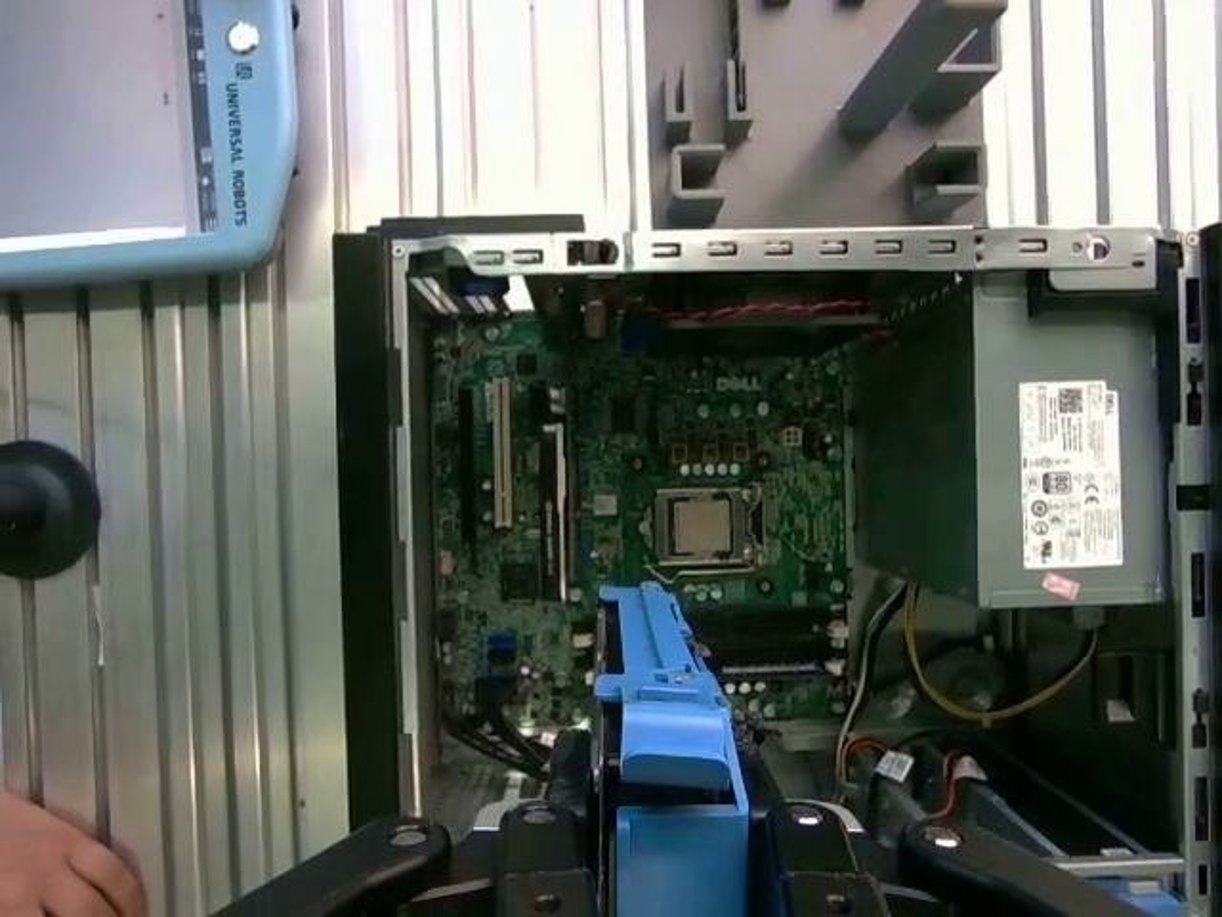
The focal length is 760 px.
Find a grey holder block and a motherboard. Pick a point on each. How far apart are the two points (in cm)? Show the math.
Grey holder block: pixel (944, 180), depth ≈ 44.9 cm
Motherboard: pixel (596, 463), depth ≈ 44.7 cm
Difference in the image plane ≈ 26.8 cm
Depth difference = 44.9 − 44.7 = 0.2 cm
Straight-line distance = √(difference in the image plane² + depth difference²) = √(26.8² + 0.2²) = 26.8 cm
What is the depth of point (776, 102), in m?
0.457
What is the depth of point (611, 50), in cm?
46.3
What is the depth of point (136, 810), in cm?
45.7
